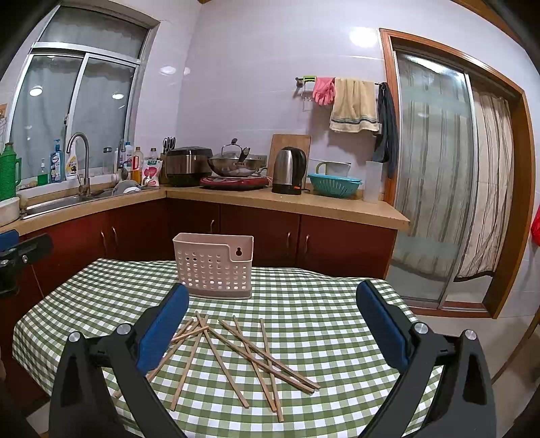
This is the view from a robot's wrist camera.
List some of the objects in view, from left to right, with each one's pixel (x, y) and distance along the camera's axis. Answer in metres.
1. black rice cooker: [184, 166], 1.070 m
2. pink plastic basket: [215, 266], 0.445 m
3. red induction cooker: [248, 183], 1.013 m
4. electric kettle: [290, 168], 0.943 m
5. wooden chopstick: [299, 385], 0.246 m
6. wooden cutting board: [302, 142], 1.203 m
7. teal plastic colander: [329, 186], 0.976 m
8. beige towel: [354, 110], 0.987 m

